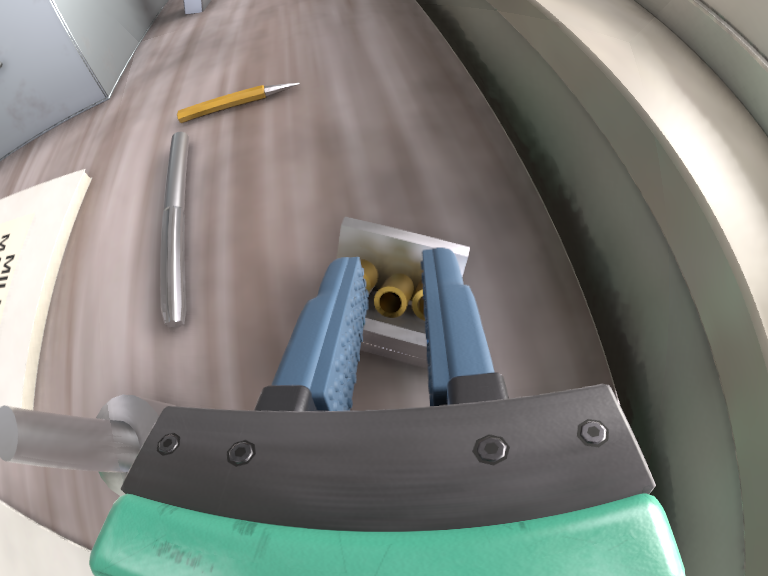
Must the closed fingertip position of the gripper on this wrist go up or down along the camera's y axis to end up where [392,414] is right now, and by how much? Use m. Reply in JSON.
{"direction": "down", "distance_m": 0.022}

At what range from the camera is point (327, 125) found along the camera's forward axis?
0.25m

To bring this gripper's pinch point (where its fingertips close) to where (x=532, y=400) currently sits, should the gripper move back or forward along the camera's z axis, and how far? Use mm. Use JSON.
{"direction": "back", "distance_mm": 73}

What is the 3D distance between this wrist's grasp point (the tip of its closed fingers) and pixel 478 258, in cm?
10.1

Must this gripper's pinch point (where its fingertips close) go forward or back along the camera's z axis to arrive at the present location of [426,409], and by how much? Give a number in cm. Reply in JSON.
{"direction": "back", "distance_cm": 7.1}

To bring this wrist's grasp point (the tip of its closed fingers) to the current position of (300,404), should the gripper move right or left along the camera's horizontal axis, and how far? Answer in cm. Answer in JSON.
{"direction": "left", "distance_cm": 1.9}

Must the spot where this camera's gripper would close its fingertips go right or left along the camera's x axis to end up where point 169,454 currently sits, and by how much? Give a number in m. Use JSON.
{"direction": "left", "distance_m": 0.037}

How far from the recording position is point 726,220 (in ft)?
0.33

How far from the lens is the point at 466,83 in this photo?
27.5cm

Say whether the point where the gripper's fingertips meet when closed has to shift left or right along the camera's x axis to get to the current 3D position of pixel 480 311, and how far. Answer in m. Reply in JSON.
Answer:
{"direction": "right", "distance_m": 0.050}

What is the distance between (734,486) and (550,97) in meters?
0.28

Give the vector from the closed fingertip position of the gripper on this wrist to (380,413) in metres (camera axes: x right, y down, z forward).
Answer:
(-0.004, 0.022, -0.070)

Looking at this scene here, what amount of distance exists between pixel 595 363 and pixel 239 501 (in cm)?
19.9

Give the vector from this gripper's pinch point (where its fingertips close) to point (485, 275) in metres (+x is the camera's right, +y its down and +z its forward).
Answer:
(0.055, -0.003, 0.081)

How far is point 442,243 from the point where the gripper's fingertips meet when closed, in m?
0.05

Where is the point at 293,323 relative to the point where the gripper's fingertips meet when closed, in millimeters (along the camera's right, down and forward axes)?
(-52, 23, 71)

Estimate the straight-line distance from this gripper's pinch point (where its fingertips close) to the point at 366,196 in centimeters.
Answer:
11.7

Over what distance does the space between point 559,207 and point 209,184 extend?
262 millimetres

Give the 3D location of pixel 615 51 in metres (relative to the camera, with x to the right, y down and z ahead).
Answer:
(0.131, -0.134, 0.145)

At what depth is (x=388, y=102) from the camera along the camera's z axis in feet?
0.86
